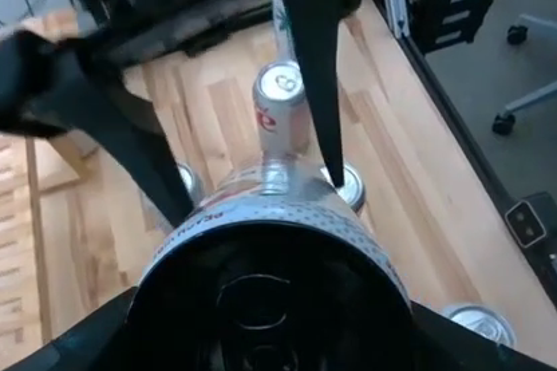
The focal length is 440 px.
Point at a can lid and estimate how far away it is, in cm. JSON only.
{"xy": [280, 81], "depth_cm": 46.1}
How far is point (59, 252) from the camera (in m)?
0.566
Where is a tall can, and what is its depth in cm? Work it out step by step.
Position in the image: (272, 330)
Edge pixels: (130, 308), (410, 308)
Span in the image = 410 - 130 = 280 px
Actual span: about 5.3 cm
Distance = focal length * actual span / span in the image = 440 * 5.3 / 280 = 8.3 cm
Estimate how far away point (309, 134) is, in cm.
53.6
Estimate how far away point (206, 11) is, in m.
0.170
